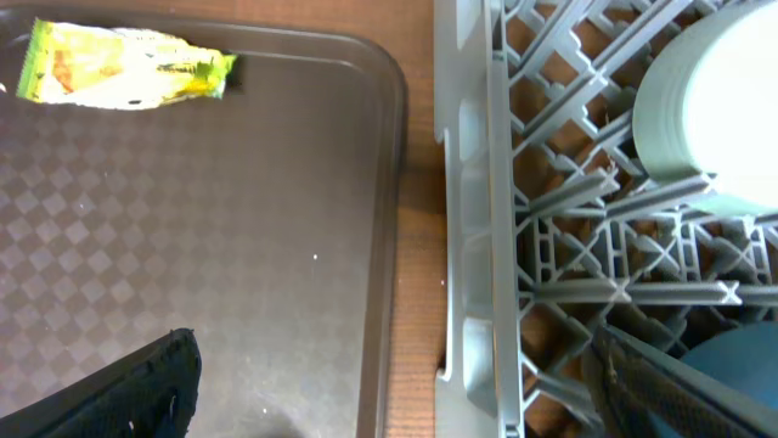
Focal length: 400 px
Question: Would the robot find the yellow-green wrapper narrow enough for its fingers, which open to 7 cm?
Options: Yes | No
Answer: Yes

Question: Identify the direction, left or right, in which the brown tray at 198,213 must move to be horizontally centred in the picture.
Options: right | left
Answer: right

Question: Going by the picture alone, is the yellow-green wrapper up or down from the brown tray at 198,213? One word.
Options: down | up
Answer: up

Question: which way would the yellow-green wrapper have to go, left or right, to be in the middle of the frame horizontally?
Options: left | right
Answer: right

